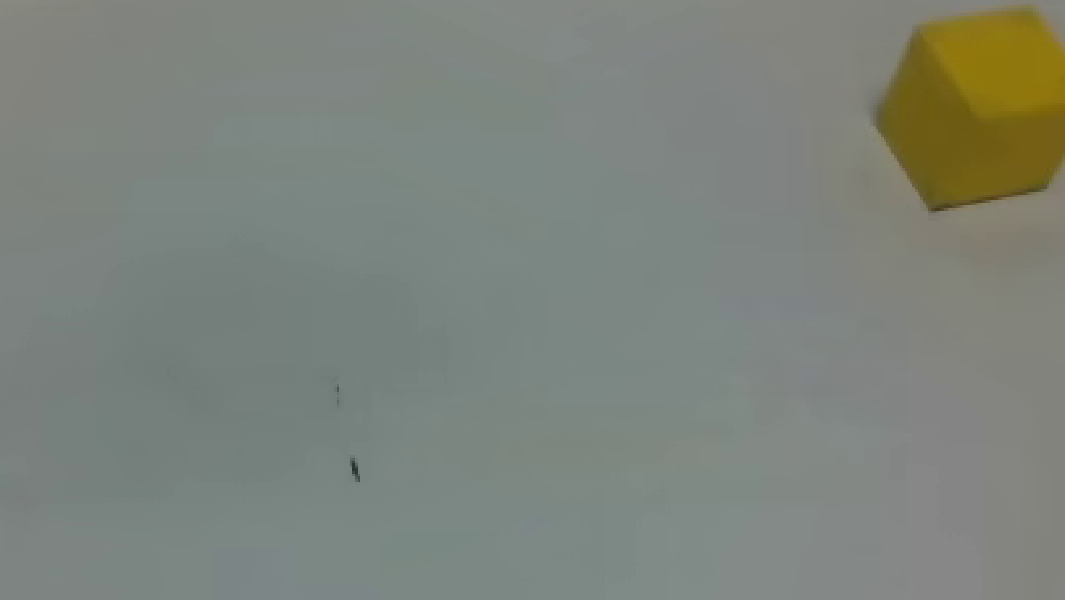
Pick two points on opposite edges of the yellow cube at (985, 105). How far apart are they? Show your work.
Real size ≈ 5.3 cm
Edge pixels: (968, 15), (1003, 196)
Size in the image = sqrt((1003 - 968)^2 + (196 - 15)^2) = 184 px
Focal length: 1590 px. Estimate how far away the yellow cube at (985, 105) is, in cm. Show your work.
Depth = focal length * real size / size in the image = 1590 * 5.3 / 184 = 45.8 cm
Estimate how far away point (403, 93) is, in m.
0.489
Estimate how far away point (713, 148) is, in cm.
48.3
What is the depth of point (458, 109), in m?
0.487
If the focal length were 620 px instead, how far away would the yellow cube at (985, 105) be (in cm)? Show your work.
Depth = focal length * real size / size in the image = 620 * 5.3 / 184 = 17.9 cm
